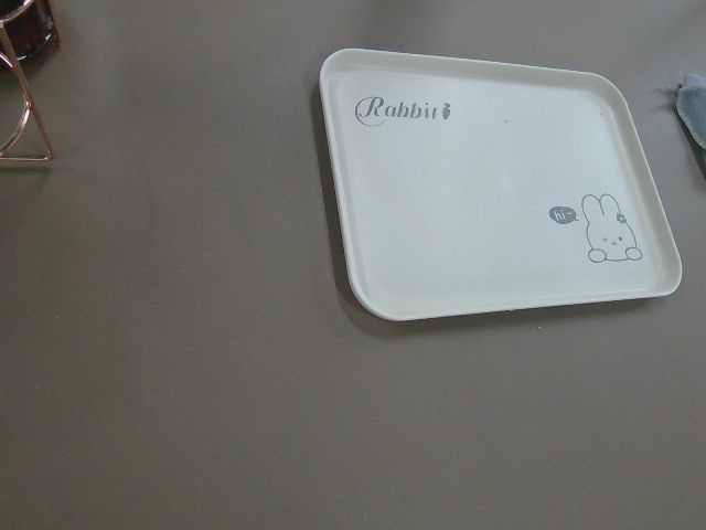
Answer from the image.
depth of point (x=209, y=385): 31cm
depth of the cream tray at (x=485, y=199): 42cm
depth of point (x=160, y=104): 35cm
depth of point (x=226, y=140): 36cm
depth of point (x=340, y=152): 38cm
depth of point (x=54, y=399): 28cm
